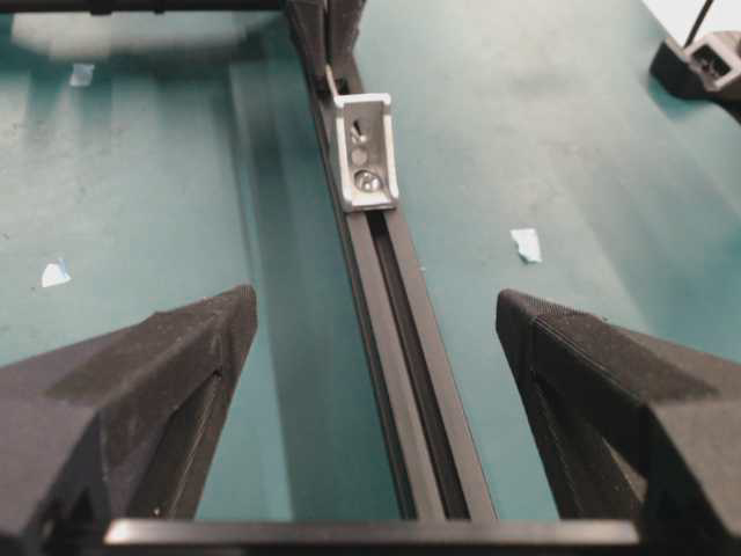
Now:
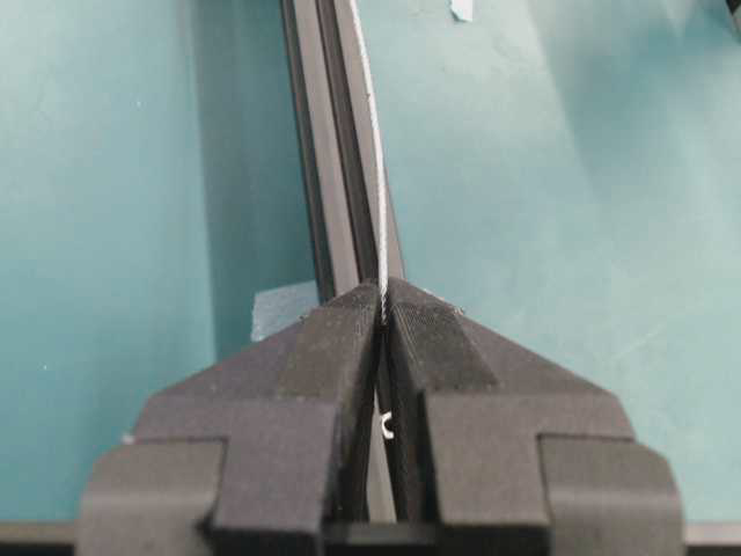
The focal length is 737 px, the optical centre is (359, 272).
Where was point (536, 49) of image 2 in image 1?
[612, 279]
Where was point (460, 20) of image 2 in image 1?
[529, 261]
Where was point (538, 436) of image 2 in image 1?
moved
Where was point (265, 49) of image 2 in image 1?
[337, 319]
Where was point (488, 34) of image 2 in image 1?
[559, 271]
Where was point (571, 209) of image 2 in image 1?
hidden
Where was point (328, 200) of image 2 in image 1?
[417, 493]
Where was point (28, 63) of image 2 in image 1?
hidden
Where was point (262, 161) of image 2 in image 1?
[343, 440]
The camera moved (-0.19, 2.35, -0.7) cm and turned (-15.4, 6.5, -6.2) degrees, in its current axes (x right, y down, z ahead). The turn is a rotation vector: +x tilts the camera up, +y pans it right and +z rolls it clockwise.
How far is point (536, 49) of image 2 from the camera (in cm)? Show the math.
In image 1: (612, 279)
Lens distortion: small
With the camera's turn undone = (612, 279) rotated by (15.4, -6.5, 6.2) degrees = (536, 103)
Disparity in y = 103 - 49 = 54 px
Pixels from centre = 103 - 272 = -169 px
Depth = (focal length * move down - pixels from centre * move ahead) / disparity = (737 * 2.35 - (-169) * (-0.7)) / 54 = (1731.95 - 118.3) / 54 = 1613.65 / 54 = 29.9 cm
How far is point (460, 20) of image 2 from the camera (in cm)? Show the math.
In image 1: (529, 261)
Lens distortion: small
With the camera's turn undone = (529, 261) rotated by (15.4, -6.5, 6.2) degrees = (458, 74)
Disparity in y = 74 - 20 = 54 px
Pixels from centre = 74 - 272 = -198 px
Depth = (focal length * move down - pixels from centre * move ahead) / disparity = (737 * 2.35 - (-198) * (-0.7)) / 54 = (1731.95 - 138.6) / 54 = 1593.35 / 54 = 29.5 cm
